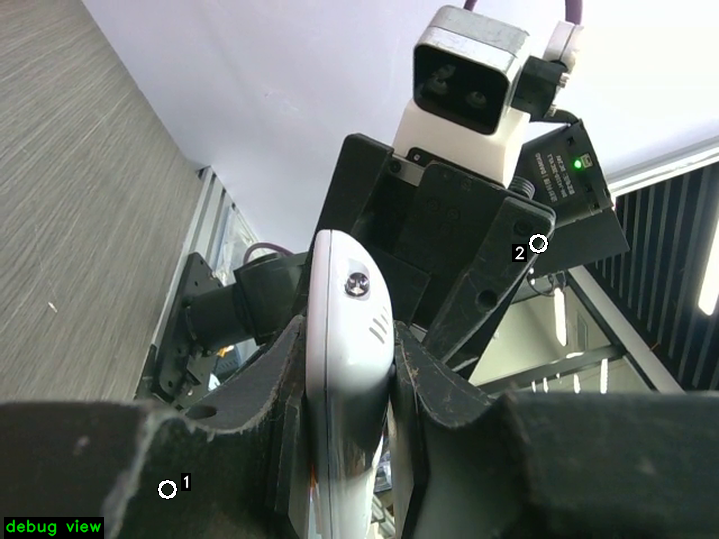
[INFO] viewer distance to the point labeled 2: 17.8 centimeters.
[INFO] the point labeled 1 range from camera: 3.8 centimeters.
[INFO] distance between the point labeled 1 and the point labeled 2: 16.9 centimeters.
